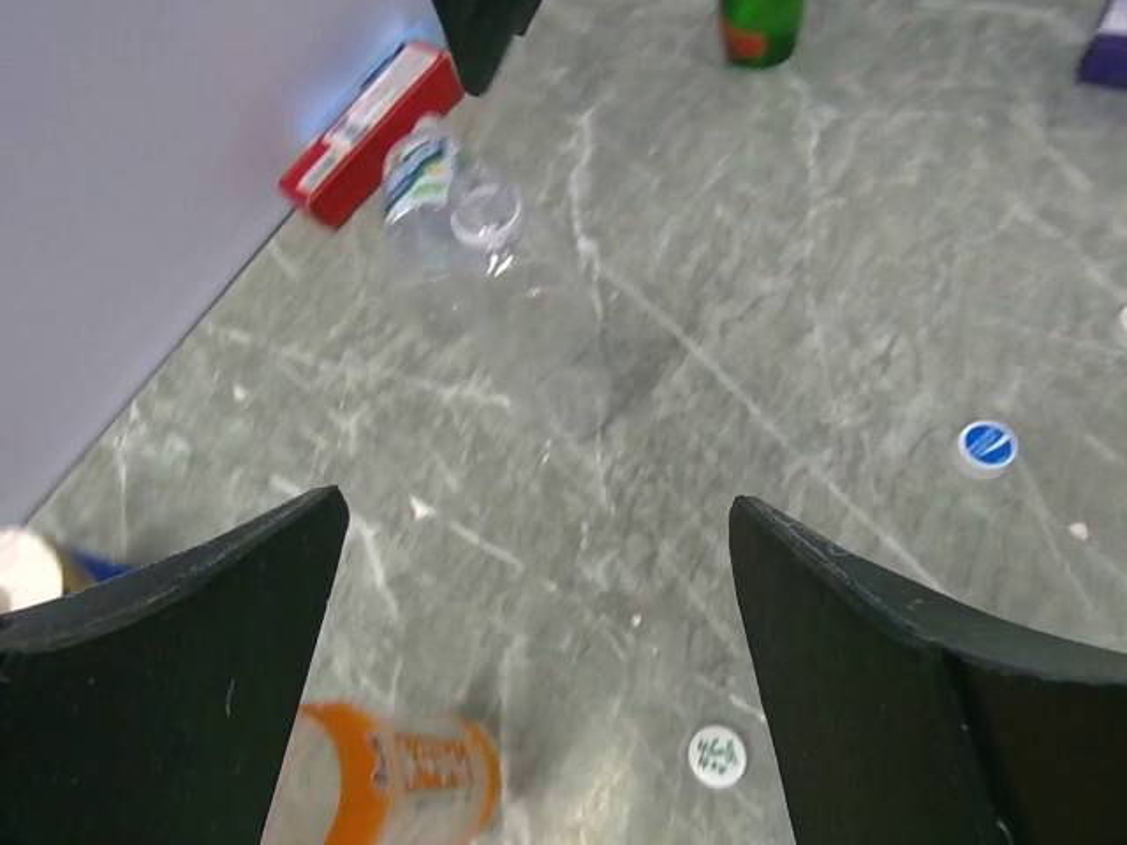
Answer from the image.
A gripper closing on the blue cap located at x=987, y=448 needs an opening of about 3 cm.
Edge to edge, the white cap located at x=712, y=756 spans 3 cm.
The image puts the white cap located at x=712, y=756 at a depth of 35 cm.
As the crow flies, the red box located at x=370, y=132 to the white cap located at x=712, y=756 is 53 cm.
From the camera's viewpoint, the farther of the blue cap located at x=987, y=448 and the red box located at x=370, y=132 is the red box.
